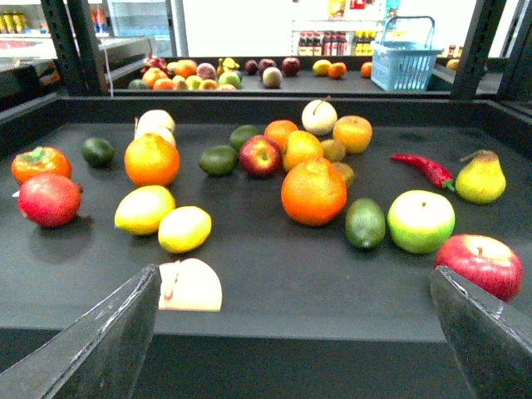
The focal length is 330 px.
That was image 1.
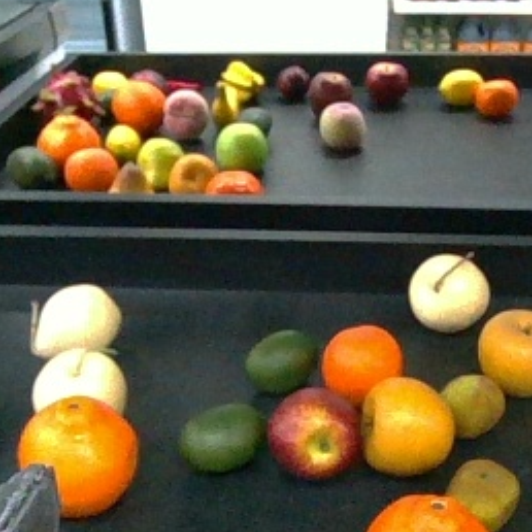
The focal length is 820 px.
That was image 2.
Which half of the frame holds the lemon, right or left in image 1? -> Left.
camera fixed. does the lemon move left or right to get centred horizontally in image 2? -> Left.
